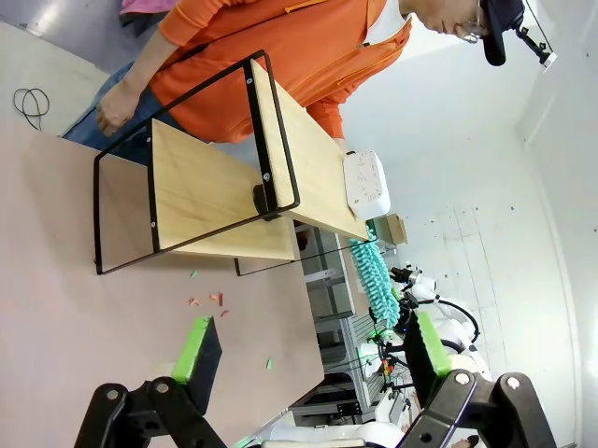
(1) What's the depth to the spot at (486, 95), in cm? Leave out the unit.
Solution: 250.1
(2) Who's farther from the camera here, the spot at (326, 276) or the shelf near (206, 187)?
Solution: spot at (326, 276)
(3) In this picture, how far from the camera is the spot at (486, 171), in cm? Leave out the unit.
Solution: 339.4
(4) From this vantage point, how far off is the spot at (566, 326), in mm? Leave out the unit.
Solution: 2811
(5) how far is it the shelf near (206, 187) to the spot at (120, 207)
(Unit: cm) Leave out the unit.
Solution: 17.2
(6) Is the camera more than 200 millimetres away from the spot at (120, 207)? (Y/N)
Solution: Y.
